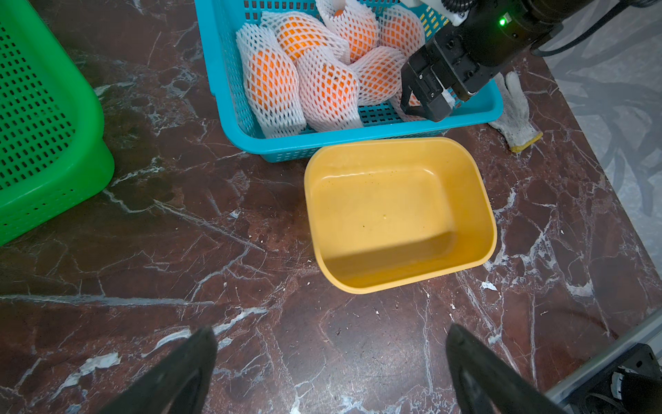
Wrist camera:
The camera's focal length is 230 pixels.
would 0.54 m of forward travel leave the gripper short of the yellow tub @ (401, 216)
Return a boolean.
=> false
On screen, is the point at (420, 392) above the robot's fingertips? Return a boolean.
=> false
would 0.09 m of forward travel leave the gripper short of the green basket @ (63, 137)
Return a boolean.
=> true
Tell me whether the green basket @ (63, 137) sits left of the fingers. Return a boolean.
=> true
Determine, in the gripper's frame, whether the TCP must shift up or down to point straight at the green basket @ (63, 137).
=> up
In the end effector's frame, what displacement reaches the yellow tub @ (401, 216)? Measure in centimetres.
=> 10.7 to the right, 8.0 down, 23.8 forward
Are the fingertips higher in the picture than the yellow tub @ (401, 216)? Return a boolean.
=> false
